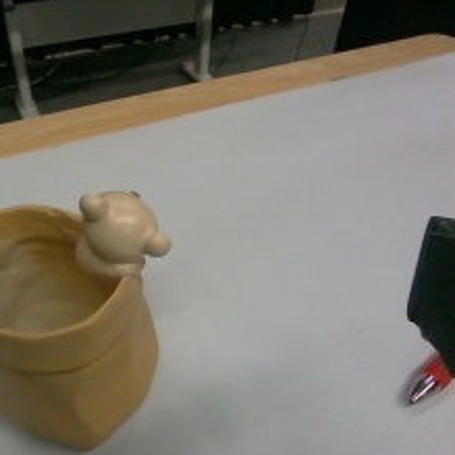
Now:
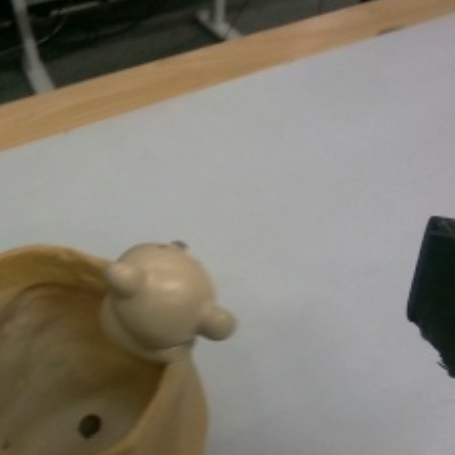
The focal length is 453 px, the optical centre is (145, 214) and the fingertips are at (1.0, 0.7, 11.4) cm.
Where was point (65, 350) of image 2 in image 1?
[46, 306]
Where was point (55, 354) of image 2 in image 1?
[38, 308]
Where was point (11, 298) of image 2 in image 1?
[6, 248]
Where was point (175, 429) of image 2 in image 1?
[127, 343]
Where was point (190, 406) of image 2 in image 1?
[141, 330]
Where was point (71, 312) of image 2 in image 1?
[54, 268]
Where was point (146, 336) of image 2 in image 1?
[107, 251]
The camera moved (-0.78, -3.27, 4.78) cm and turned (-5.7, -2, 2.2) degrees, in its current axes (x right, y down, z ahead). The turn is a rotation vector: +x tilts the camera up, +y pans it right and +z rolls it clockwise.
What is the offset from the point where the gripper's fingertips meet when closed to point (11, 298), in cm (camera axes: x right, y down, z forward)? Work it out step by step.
Match in image 1: (6, 248)
Lens distortion: small
With the camera's turn undone = (6, 248) rotated by (5.7, 2, -2.2) degrees = (24, 208)
Disparity in y = 208 − 298 = -90 px
Pixels from centre = 208 − 214 = -6 px
Depth = (focal length × move down − pixels from centre × move ahead) ÷ disparity = (453 × (-3.27) − (-6) × 4.78) ÷ (-90) = (-1481.31 − (-28.68)) ÷ (-90) = -1452.63 ÷ (-90) = 16.1 cm
Right of the camera = (x − centre x) × depth ÷ focal length = (11 − 145) × 16.1 ÷ 453 = -4.8 cm
Down from the camera = (y − centre y) × depth ÷ focal length = (298 − 214) × 16.1 ÷ 453 = 3.0 cm
From the fingertips = (right, down, depth) − fingertips = (-4.8, 3.0, 16.1) − (1.0, 0.7, 11.4) = (-5.8, 2.3, 4.7) cm
Would the fingertips close on that exact spot? no
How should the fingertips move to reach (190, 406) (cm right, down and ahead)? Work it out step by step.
Match in image 1: (141, 330)
Lens distortion: small
With the camera's turn undone = (141, 330) rotated by (5.7, 2, -2.2) degrees = (160, 283)
Disparity in y = 283 − 406 = -123 px
Pixels from centre = 283 − 214 = 69 px
Depth = (focal length × move down − pixels from centre × move ahead) ÷ disparity = (453 × (-3.27) − 69 × 4.78) ÷ (-123) = (-1481.31 − 329.82) ÷ (-123) = -1811.13 ÷ (-123) = 14.7 cm
Right of the camera = (x − centre x) × depth ÷ focal length = (190 − 145) × 14.7 ÷ 453 = 1.5 cm
Down from the camera = (y − centre y) × depth ÷ focal length = (406 − 214) × 14.7 ÷ 453 = 6.2 cm
From the fingertips = (right, down, depth) − fingertips = (1.5, 6.2, 14.7) − (1.0, 0.7, 11.4) = (0.5, 5.5, 3.3) cm
Would the fingertips close on that exact spot? no
